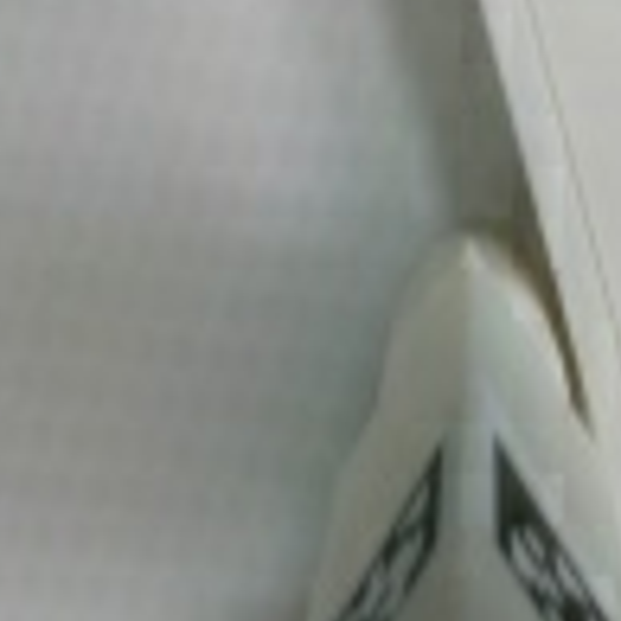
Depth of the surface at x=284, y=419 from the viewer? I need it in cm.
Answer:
21.0
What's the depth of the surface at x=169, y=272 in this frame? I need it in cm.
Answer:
21.0
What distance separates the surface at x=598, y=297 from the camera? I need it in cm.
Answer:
17.3
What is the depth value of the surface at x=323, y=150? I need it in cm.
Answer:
20.5
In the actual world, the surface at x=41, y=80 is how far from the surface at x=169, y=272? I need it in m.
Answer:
0.031
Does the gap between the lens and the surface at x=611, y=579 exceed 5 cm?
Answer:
Yes.
